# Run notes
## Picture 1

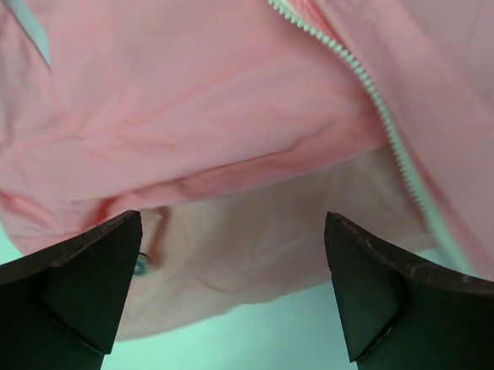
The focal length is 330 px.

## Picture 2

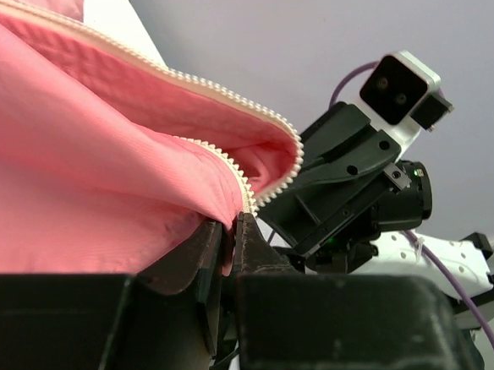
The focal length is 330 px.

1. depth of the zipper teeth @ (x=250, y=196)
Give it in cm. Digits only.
14.7
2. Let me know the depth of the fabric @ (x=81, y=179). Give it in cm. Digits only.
14.5
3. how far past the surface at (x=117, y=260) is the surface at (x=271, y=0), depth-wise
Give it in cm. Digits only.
44.2
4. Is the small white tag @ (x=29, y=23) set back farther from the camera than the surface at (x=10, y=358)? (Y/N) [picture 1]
Y
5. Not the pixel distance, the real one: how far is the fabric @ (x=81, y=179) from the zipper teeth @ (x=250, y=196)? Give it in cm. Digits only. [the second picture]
7.5
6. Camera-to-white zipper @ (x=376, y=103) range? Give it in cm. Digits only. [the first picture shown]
17.3
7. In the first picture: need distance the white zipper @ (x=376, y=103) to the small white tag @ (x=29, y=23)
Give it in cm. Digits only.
20.9
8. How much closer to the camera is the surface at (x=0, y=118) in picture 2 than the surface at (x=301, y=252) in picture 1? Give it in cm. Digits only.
10.6
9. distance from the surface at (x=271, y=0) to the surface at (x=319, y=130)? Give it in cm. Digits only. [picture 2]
47.3
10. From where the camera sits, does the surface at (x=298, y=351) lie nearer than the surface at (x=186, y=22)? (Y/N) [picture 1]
N
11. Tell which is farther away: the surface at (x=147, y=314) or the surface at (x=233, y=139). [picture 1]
surface at (x=147, y=314)
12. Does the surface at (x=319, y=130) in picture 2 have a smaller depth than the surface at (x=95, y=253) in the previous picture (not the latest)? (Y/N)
N
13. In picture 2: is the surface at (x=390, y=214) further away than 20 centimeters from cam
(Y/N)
Y
